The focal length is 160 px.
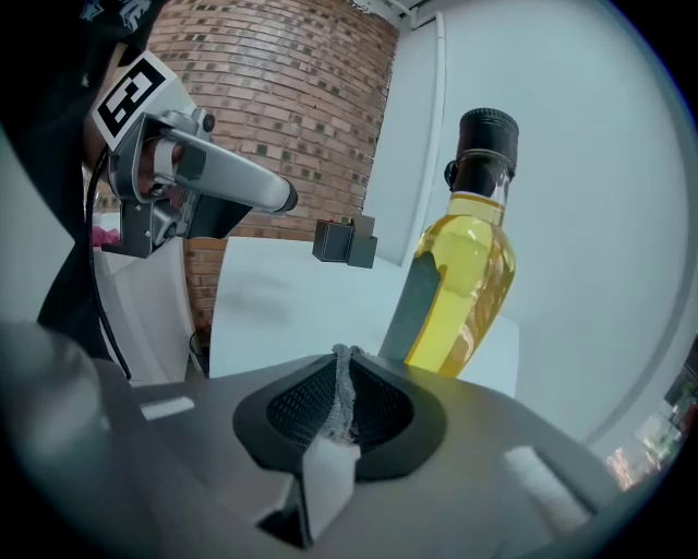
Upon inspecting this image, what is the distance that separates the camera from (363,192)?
856 millimetres

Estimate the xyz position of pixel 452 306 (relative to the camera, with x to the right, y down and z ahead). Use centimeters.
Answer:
(4.6, 1.3, 6.5)

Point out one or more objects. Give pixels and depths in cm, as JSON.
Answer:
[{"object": "thin grey cloth", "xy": [345, 390], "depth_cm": 9.6}, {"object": "bottle", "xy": [464, 285], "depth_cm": 6.2}]

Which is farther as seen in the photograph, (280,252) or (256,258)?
(280,252)

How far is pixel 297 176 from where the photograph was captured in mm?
650

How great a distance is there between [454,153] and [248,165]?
0.686 meters

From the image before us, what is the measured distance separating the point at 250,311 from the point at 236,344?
0.195 ft

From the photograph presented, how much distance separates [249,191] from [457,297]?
0.126 m

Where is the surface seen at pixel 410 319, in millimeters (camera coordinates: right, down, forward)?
(32, 22, 80)

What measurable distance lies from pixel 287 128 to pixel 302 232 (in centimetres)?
48.0

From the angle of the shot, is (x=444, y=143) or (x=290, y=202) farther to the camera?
(x=444, y=143)

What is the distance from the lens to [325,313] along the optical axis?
0.233m

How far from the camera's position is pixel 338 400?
96mm

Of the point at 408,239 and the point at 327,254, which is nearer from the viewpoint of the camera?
the point at 327,254

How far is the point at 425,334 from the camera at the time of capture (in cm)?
7.2

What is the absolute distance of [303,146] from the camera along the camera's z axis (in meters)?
0.605

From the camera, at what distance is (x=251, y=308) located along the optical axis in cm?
20.0

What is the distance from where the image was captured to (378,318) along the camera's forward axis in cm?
25.1
